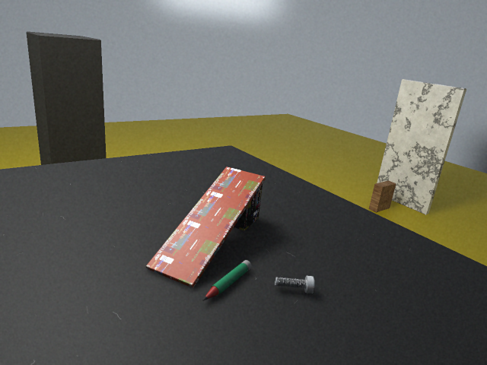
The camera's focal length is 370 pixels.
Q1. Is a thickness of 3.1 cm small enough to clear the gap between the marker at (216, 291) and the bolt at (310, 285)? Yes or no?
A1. yes

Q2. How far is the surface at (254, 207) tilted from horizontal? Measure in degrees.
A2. about 90 deg

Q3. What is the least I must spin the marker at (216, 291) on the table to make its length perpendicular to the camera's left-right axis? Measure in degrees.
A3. about 31 deg

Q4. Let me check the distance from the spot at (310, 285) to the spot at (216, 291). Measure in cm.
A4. about 12.6 cm

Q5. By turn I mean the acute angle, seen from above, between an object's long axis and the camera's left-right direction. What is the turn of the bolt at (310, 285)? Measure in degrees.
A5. about 2 deg

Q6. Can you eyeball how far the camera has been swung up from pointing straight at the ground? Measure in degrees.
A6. about 69 deg

